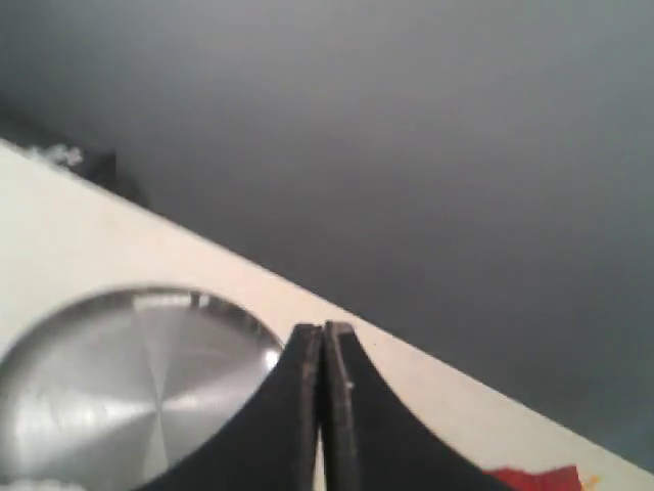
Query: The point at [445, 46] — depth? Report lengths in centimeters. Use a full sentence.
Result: The camera sees the point at [445, 46] at a depth of 63.0 centimeters.
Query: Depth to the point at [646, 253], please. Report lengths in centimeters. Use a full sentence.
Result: From the viewpoint of this photo, the point at [646, 253] is 68.5 centimeters away.
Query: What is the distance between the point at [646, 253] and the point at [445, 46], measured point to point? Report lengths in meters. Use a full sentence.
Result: The distance separating the point at [646, 253] and the point at [445, 46] is roughly 0.388 meters.
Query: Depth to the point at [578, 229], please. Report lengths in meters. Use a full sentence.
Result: In camera coordinates, the point at [578, 229] has a depth of 0.699 meters.
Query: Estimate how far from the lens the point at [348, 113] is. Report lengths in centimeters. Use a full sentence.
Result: The point at [348, 113] sits 71.9 centimeters from the camera.
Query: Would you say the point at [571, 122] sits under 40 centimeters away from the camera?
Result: Nope.
